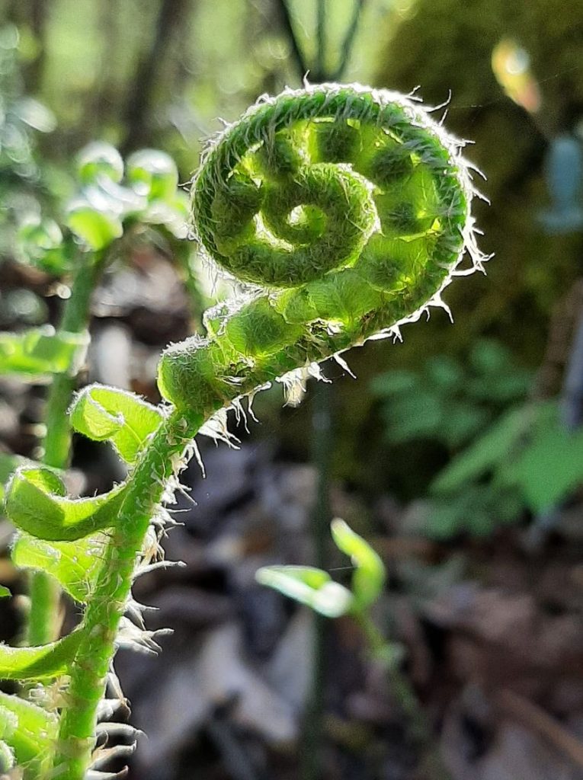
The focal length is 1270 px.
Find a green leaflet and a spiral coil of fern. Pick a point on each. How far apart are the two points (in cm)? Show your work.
Green leaflet: pixel (55, 506), depth ≈ 13.6 cm
Spiral coil of fern: pixel (320, 234), depth ≈ 13.3 cm
Offset in the image plane ≈ 4.1 cm
Depth offset = 13.6 - 13.3 = 0.3 cm
Distance = √(offset in the image plane² + depth offset²) = √(4.1² + 0.3²) = 4.1 cm
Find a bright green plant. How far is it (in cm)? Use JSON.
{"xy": [360, 611], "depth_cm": 24.0}
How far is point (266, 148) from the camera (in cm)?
12.9
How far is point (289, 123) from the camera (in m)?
0.127
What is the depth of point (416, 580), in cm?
34.9
